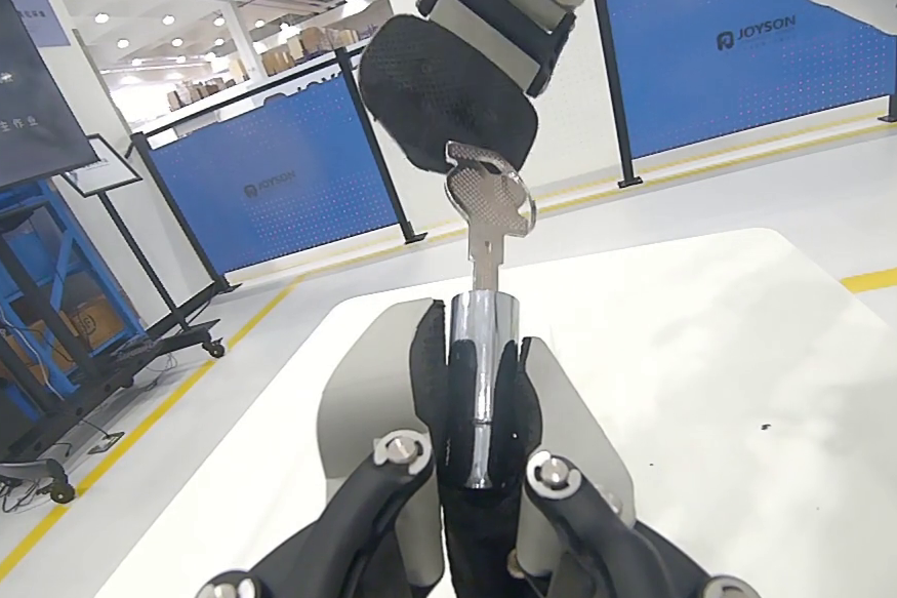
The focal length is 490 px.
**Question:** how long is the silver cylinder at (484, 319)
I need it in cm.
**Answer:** About 5.0cm

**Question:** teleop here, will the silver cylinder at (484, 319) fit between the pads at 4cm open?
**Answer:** Yes

